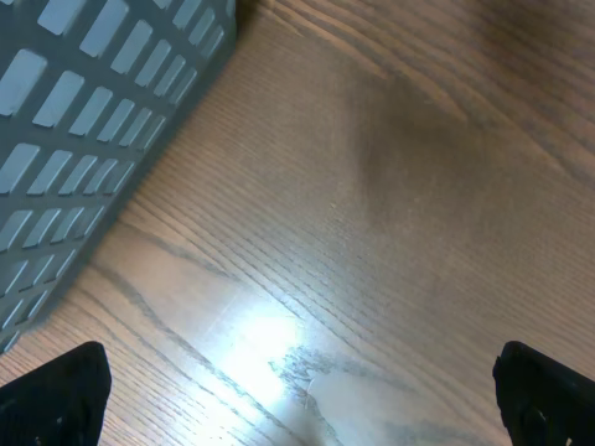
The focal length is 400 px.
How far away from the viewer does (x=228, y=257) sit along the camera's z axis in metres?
0.304

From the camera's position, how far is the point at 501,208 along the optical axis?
0.275 m

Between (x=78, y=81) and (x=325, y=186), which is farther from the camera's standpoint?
(x=325, y=186)

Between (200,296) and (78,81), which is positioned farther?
(200,296)

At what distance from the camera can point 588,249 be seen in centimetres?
26.6

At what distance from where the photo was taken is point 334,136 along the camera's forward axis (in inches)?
11.52

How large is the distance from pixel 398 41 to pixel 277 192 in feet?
0.455

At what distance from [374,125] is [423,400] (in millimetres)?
198

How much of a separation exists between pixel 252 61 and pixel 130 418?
294mm

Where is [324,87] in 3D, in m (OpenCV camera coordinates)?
(0.019, -0.099, 0.294)

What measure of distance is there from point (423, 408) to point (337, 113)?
21.9 centimetres

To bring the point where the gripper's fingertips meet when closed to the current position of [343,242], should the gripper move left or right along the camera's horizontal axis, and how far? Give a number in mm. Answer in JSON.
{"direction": "right", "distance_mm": 34}

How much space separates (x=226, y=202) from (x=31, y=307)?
5.96 inches

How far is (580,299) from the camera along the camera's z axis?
0.267m

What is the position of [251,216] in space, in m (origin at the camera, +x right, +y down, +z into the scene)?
(-0.035, -0.005, 0.302)

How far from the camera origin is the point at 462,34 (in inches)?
11.01

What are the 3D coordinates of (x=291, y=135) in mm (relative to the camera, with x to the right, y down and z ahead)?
(-4, -64, 297)

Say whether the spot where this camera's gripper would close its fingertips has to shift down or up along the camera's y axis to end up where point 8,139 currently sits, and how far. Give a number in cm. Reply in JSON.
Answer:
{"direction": "up", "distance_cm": 6.7}

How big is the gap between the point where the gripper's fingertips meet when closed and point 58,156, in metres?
0.165

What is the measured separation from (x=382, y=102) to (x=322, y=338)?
176 millimetres

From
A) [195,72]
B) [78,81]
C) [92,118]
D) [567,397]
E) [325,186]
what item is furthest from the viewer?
[325,186]

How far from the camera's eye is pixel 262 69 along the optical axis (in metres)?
0.301

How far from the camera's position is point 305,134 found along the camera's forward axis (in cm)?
29.6

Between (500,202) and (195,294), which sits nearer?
(500,202)

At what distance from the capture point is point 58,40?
0.151 metres

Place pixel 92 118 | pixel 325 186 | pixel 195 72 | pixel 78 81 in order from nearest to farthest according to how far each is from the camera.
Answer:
1. pixel 78 81
2. pixel 92 118
3. pixel 195 72
4. pixel 325 186

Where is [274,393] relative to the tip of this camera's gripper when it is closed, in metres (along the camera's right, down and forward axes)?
(-0.016, 0.093, 0.203)
